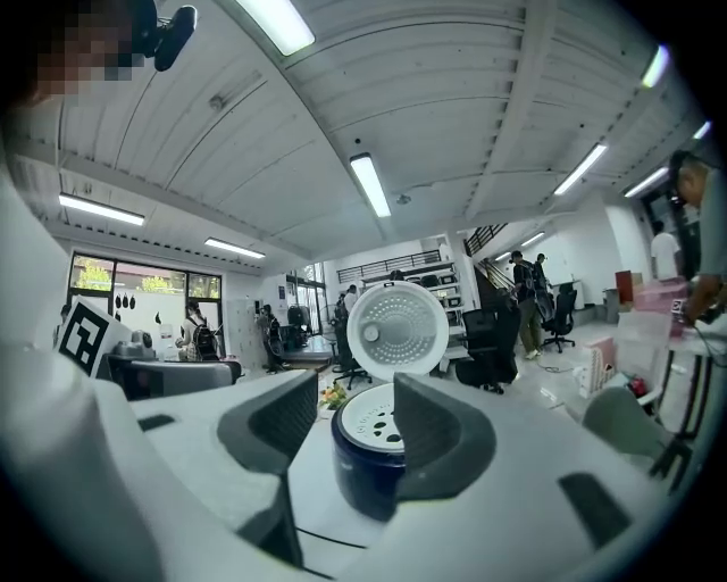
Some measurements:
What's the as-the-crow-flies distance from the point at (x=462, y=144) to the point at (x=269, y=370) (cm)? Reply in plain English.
approx 543 cm

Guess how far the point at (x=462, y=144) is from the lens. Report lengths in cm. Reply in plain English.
147 cm.

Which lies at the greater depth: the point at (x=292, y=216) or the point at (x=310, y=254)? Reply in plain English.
The point at (x=310, y=254), by depth.

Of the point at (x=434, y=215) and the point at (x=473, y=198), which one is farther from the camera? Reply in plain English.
The point at (x=434, y=215) is further away.

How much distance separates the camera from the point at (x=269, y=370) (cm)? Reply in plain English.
The camera is 371 cm from the point at (x=269, y=370).

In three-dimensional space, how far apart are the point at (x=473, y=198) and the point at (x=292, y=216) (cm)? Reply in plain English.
Approximately 325 cm.

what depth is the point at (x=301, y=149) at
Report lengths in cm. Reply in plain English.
About 144 cm from the camera.

